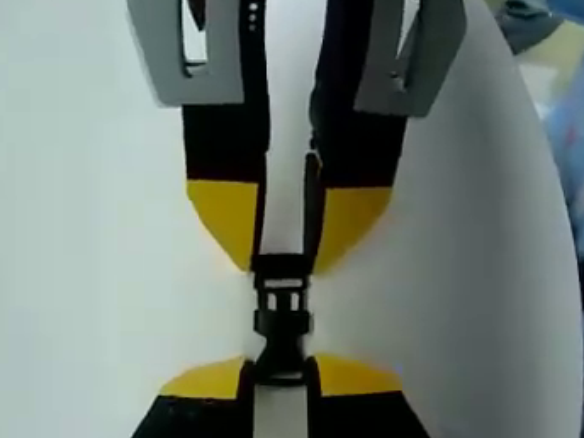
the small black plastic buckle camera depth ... 13 cm
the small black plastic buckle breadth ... 2 cm
